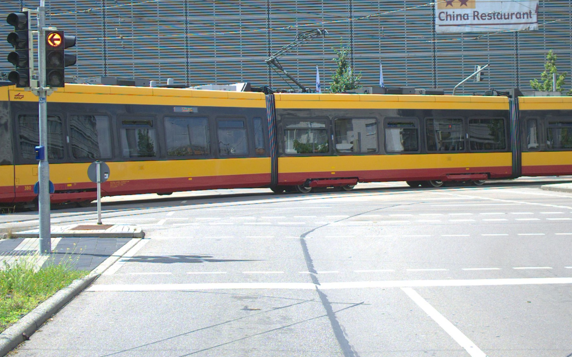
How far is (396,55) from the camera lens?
234 ft

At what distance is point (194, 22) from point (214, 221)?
50.0m

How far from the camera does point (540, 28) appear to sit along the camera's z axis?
70930 millimetres

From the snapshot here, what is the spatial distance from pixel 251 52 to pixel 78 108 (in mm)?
42747

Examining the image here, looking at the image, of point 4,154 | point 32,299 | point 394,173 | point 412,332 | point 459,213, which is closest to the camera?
point 412,332

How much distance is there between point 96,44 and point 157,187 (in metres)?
42.4

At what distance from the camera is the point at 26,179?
2748cm

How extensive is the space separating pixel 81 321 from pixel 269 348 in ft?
7.01

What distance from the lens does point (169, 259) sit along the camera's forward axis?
15.3m

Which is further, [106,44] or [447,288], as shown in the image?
[106,44]

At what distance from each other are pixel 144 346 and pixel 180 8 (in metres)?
64.2

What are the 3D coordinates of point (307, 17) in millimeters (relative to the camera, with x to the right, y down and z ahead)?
(1369, -10387, 71218)

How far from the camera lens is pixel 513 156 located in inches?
1609

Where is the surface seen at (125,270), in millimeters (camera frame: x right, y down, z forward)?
(-2034, 1166, 13922)

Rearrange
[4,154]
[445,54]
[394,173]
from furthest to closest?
[445,54], [394,173], [4,154]

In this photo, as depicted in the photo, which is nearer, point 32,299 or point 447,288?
point 32,299

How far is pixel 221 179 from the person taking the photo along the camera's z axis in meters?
33.2

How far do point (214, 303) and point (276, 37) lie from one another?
2405 inches

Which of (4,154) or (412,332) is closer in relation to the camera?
(412,332)

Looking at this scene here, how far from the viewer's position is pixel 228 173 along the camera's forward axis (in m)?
33.5

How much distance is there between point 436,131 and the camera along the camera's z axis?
128 ft

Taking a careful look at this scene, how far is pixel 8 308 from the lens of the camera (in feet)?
32.8

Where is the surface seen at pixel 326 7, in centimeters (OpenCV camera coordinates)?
(265, -1109, 7128)
